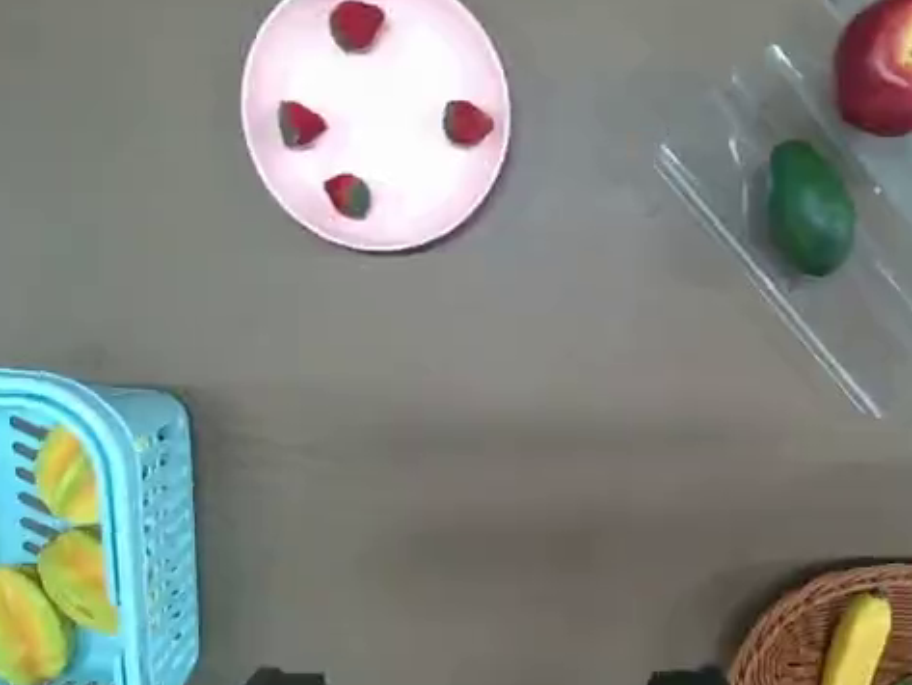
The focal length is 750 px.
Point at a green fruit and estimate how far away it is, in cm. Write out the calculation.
Pixel: (810, 207)
Opposite edges: (811, 147), (811, 274)
Span in the image = 274 − 147 = 127 px
Real span ≈ 8.8 cm
Depth = focal length × real span / span in the image = 750 × 8.8 / 127 = 52.0 cm
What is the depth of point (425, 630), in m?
0.674
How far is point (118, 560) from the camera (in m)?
0.461
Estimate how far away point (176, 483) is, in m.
0.588
